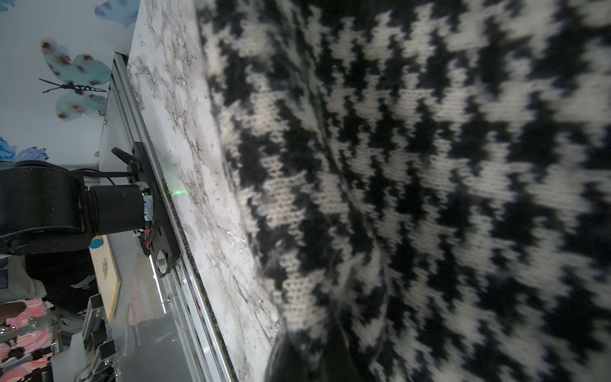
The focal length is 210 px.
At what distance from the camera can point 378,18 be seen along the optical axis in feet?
0.340

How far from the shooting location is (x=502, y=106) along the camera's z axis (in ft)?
0.266

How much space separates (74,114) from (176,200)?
1.242 ft

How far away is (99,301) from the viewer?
1.920ft

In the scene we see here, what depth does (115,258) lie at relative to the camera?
48.5cm

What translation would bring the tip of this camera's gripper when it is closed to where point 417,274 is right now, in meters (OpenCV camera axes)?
(0.052, -0.013, 0.007)

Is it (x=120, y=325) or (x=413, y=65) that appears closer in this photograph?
(x=413, y=65)

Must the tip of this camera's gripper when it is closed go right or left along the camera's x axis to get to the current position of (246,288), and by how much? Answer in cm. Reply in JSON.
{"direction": "left", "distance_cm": 5.9}

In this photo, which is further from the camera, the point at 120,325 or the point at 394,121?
the point at 120,325

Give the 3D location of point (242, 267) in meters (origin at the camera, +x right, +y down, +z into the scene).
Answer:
(-0.062, 0.070, 0.208)

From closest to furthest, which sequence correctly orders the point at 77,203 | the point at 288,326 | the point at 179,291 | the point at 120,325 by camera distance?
the point at 288,326, the point at 77,203, the point at 179,291, the point at 120,325

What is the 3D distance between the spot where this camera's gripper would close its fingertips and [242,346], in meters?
0.169

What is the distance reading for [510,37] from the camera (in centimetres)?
7.8

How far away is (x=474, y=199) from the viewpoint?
8.8cm

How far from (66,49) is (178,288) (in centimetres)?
44.3

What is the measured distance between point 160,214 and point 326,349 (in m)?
0.312

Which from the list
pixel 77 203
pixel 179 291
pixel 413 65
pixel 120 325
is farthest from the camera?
pixel 120 325

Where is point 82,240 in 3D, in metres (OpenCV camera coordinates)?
(-0.252, 0.053, 0.238)

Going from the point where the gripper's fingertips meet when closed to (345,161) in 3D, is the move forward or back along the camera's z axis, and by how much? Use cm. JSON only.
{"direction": "forward", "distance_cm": 2.7}

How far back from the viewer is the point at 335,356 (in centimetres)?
6.3

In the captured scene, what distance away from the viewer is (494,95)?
0.082 metres

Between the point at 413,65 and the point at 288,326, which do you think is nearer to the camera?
the point at 288,326

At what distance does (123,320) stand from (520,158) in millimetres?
696

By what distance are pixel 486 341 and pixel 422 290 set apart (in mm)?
27

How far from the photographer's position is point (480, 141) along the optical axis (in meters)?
0.087

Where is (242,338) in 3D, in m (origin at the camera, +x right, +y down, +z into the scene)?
(-0.066, 0.140, 0.216)

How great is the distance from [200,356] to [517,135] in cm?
35.5
